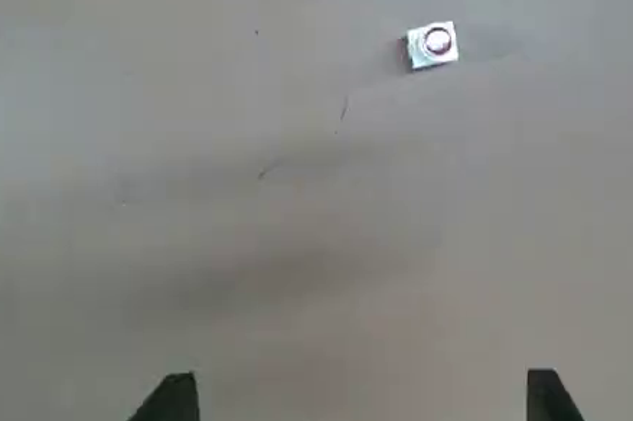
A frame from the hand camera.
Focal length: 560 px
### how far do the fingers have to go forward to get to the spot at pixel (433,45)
307 mm

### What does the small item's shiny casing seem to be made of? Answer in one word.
Metal

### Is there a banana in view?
No, there is no banana in view.

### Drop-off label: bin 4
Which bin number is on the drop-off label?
The drop-off label says bin 4.

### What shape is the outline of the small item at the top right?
Its outline is roughly square.

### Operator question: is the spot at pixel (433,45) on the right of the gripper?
Yep

